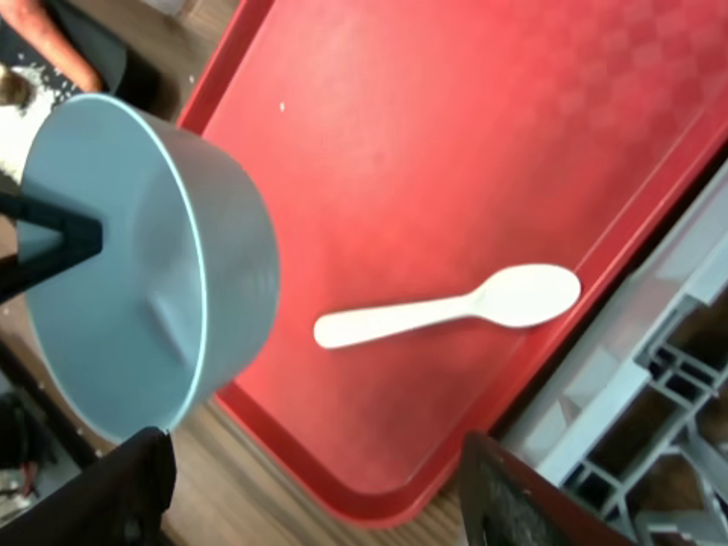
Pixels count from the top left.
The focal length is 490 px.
(1) What's the distance between the spot at pixel column 648, row 293 and the spot at pixel column 156, row 369, in cm? No need to be exact.
Solution: 21cm
(2) camera to the spot at pixel column 88, row 211 distance pls
(in cm) No need to be exact.
Solution: 20cm
(3) Is the spot at pixel column 302, row 437 further away from the camera than the spot at pixel column 648, row 293?
Solution: yes
(4) Quick one: the spot at pixel column 722, row 117 or the spot at pixel column 156, row 369, which is farther out from the camera?
Solution: the spot at pixel column 722, row 117
(5) If you measured straight from the spot at pixel column 88, row 211 to the spot at pixel column 302, row 437 with a ruler, what would you get, in cm? No need to be exact.
Solution: 21cm
(6) Tell me how far into the scene the spot at pixel column 596, row 122 sits, measured from the camera. (in cm) No need to be exact.
Solution: 28cm
